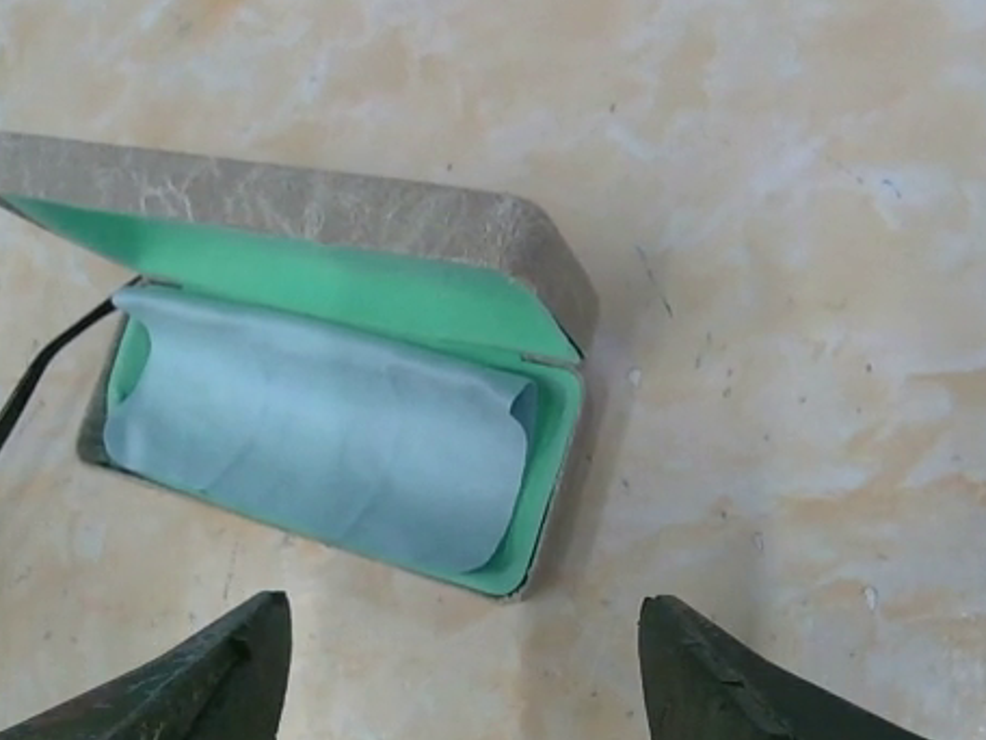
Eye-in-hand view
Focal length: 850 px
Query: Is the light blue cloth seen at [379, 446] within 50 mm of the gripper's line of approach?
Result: no
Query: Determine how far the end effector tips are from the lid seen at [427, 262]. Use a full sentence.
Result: The gap from the gripper tips to the lid seen at [427, 262] is around 71 mm.
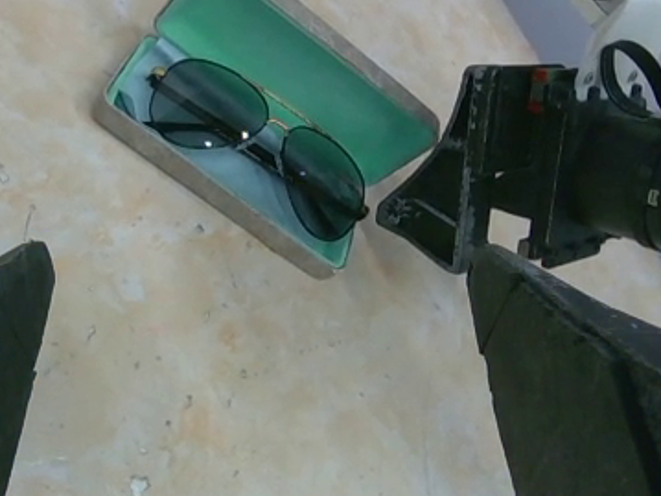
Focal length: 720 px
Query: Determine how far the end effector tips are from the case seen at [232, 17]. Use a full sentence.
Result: The gap from the gripper tips to the case seen at [232, 17] is around 247 mm.
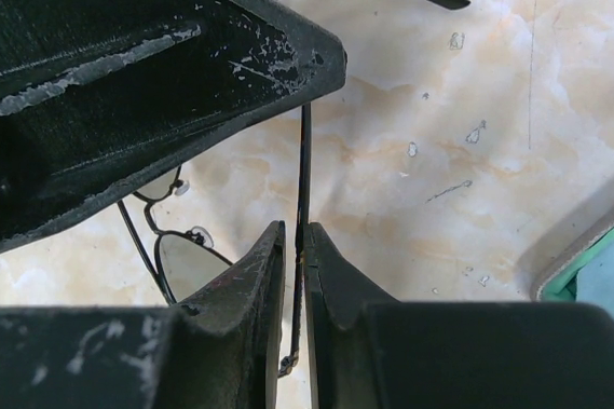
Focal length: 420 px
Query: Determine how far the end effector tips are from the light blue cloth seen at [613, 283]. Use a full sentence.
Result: The gap from the gripper tips to the light blue cloth seen at [613, 283] is around 110 mm.
